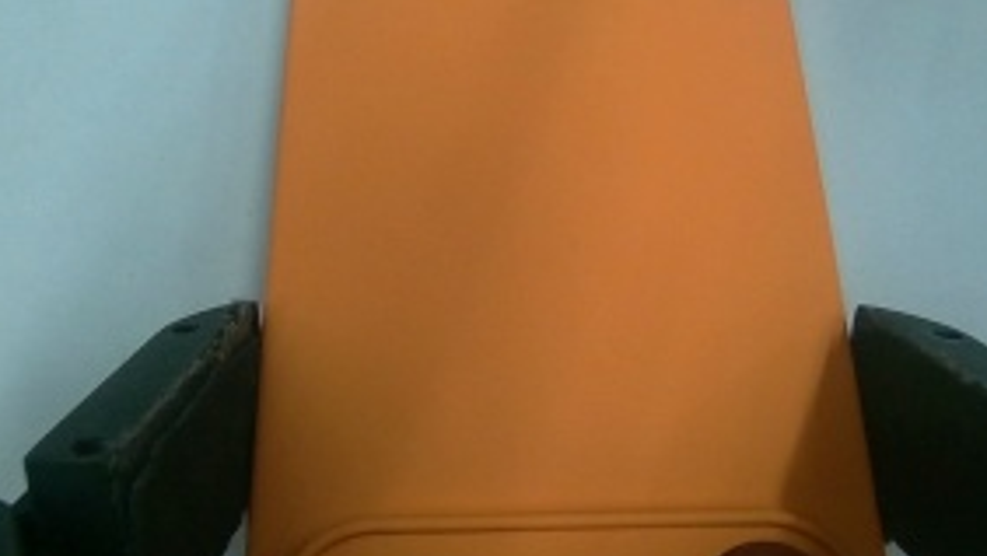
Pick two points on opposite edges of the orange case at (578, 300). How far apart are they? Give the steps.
Physical span ≈ 6.6 cm
Edge pixels: (267, 300), (841, 300)
Span in pixels = 841 − 267 = 574 px
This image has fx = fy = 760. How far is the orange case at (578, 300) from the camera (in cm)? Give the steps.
Depth = focal length × physical span / span in pixels = 760 × 6.6 / 574 = 8.7 cm
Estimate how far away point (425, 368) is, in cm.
8.4
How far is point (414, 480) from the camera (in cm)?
8.0
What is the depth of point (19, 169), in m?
0.12
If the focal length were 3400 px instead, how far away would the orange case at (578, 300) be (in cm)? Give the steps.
Depth = focal length × physical span / span in pixels = 3400 × 6.6 / 574 = 39.1 cm
